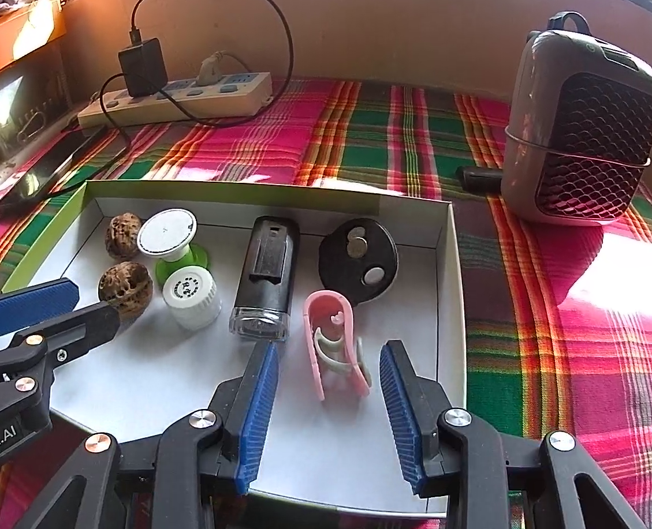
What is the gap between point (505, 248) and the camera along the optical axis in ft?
0.665

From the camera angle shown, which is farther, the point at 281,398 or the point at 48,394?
the point at 281,398

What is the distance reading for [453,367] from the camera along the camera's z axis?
0.421 ft

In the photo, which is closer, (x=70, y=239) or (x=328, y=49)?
(x=70, y=239)

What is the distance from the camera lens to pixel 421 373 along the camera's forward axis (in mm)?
150

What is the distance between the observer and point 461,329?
127 mm

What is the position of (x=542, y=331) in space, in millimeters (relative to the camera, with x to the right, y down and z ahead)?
(113, 35, 159)

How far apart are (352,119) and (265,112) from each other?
90 mm

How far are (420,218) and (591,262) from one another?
132 mm

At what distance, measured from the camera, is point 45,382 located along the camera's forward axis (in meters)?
0.086

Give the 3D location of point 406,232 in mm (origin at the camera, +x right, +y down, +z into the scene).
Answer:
(45, -17, 193)

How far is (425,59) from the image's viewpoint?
362 millimetres

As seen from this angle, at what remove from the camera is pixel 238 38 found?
383 mm

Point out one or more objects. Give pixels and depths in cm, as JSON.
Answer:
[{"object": "white tray", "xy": [453, 279], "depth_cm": 14.9}, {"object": "pink clip", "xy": [334, 354], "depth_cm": 14.8}]

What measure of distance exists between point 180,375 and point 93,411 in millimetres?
52

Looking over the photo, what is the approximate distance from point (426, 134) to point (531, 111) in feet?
0.462

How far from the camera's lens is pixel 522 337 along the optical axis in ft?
0.527

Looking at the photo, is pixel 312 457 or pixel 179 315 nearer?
pixel 312 457
